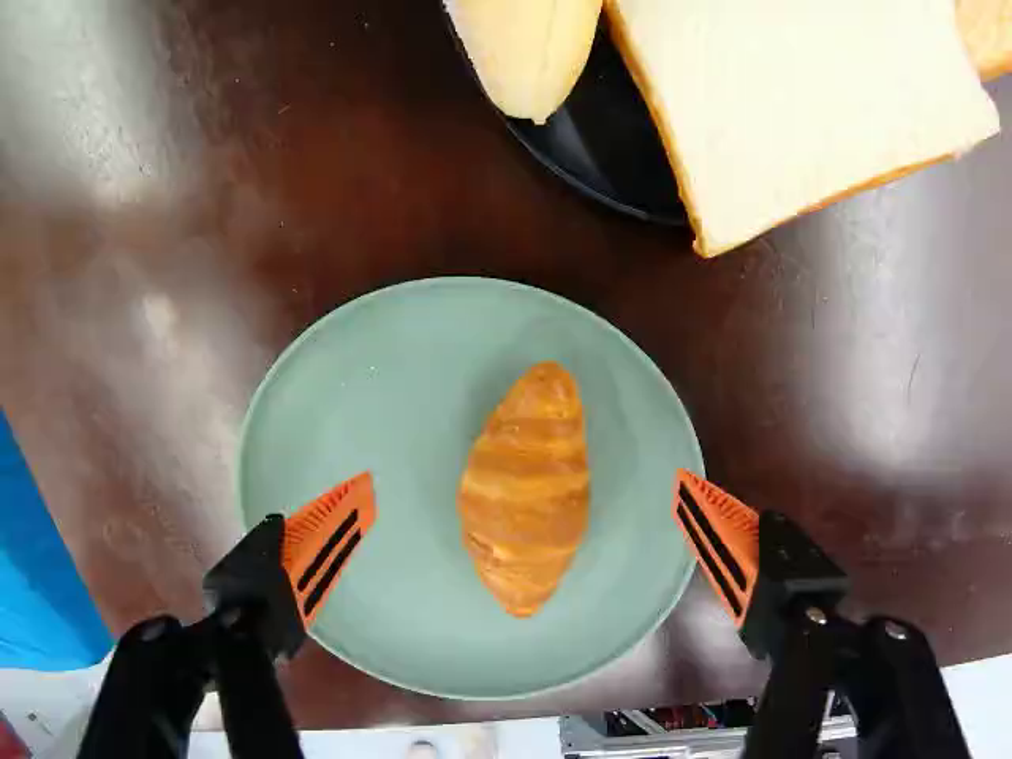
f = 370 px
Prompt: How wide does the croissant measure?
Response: Approximately 6.4 cm.

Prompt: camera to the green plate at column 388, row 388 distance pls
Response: 19.6 cm or so.

